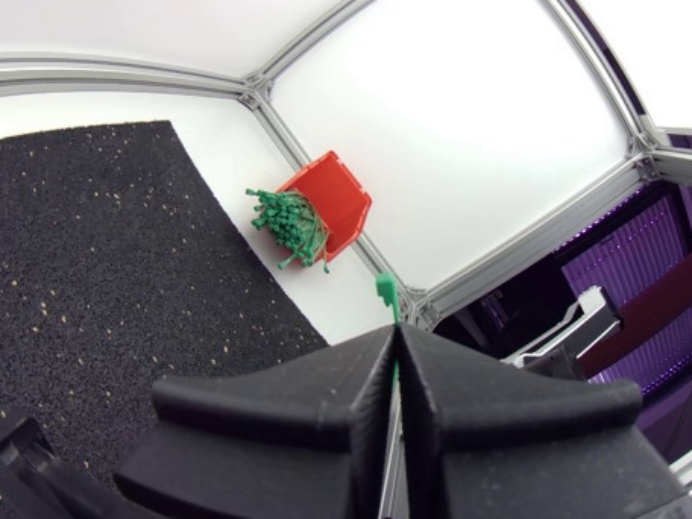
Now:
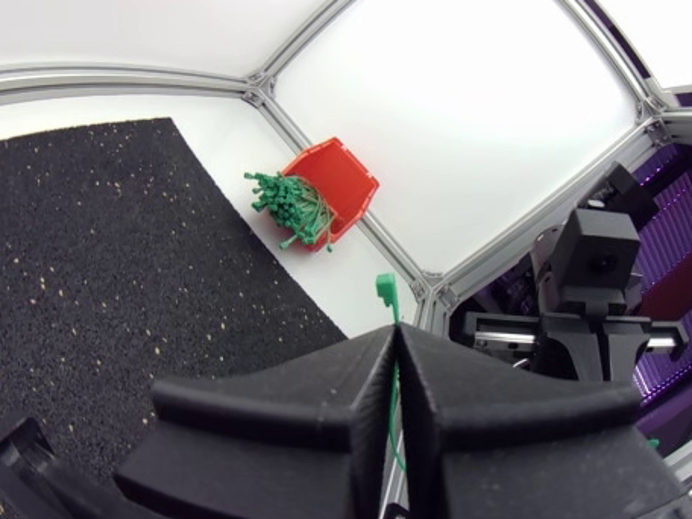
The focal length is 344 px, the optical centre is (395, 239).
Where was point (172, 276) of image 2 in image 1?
[175, 298]
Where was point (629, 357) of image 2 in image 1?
hidden
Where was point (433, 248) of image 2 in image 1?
[419, 265]
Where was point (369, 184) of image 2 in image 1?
[362, 200]
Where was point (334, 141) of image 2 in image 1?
[331, 155]
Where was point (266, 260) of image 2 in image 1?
[263, 278]
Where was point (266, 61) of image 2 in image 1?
[265, 63]
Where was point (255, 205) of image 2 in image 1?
[255, 223]
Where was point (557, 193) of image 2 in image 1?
[545, 219]
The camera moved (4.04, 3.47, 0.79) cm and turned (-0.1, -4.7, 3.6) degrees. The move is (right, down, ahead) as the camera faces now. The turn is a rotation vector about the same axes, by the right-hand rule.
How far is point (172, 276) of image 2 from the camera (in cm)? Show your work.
Match in image 1: (175, 298)
Lens distortion: too large to triangulate
Estimated depth ≈ 31.8 cm
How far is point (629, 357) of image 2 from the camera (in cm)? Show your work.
Match in image 1: hidden, so can't triangulate
Estimated depth ≈ 15.2 cm
